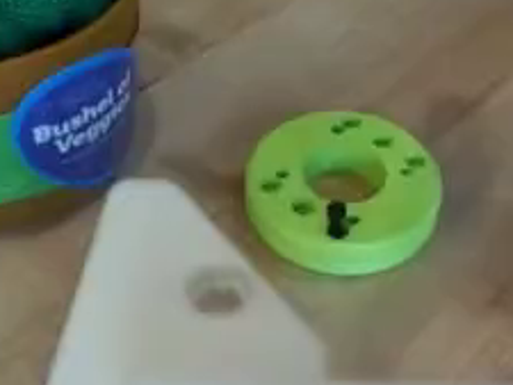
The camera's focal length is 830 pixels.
Determine the physical width of the lime-green disc. Answer in centimetres. Round it. Spell it out.

nine centimetres

The lime-green disc is how far from the camera in centimetres? Round it. Spell it out.

forty-one centimetres

